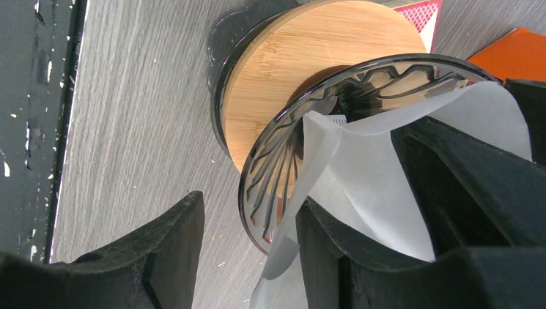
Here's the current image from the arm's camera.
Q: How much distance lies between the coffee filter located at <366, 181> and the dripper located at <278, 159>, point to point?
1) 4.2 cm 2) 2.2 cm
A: 1
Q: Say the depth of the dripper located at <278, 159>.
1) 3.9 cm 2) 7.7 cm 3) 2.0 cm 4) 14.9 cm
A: 4
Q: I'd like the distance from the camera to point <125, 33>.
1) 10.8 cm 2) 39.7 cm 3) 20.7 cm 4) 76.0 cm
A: 3
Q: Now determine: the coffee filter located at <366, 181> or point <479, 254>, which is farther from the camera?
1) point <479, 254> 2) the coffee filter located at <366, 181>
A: 2
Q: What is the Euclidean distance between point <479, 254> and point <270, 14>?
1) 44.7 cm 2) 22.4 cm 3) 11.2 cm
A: 2
